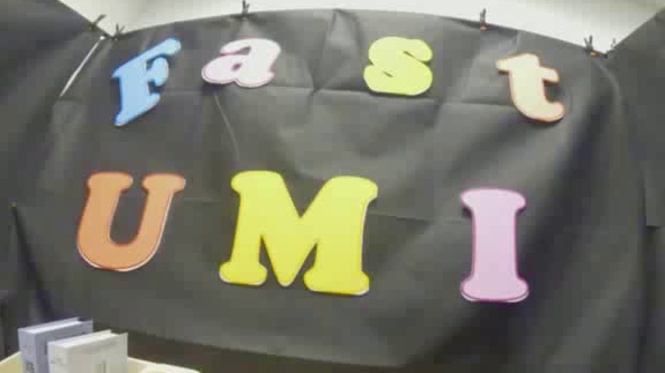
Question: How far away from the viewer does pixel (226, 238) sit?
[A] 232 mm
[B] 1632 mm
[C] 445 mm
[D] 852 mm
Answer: D

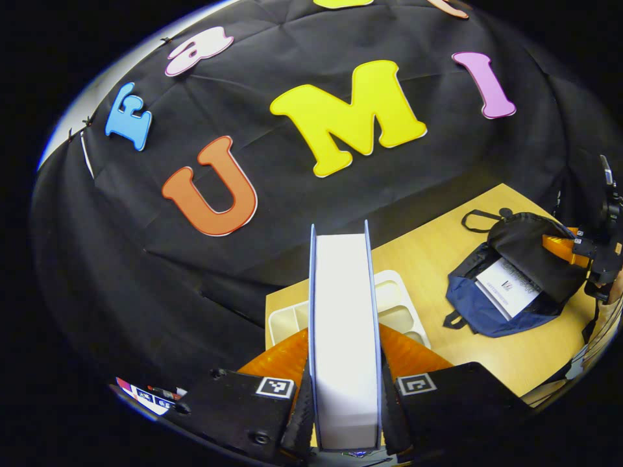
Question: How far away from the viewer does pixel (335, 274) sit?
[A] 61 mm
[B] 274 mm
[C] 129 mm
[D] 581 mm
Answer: C

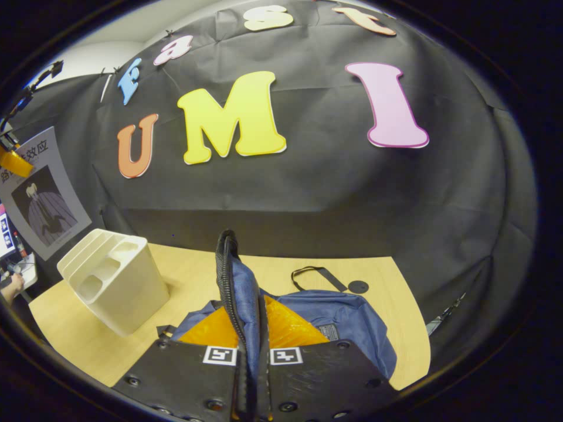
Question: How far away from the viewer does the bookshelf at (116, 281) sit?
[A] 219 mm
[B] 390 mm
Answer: A

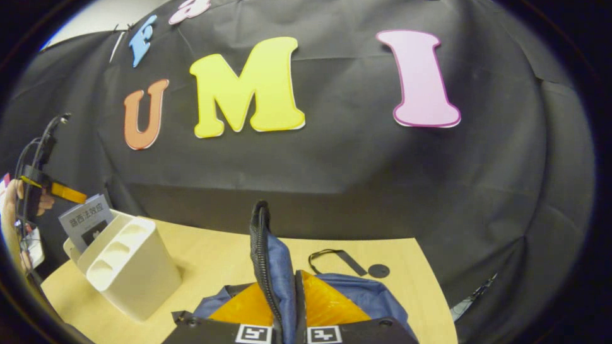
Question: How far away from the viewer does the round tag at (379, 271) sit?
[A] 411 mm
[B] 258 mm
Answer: A

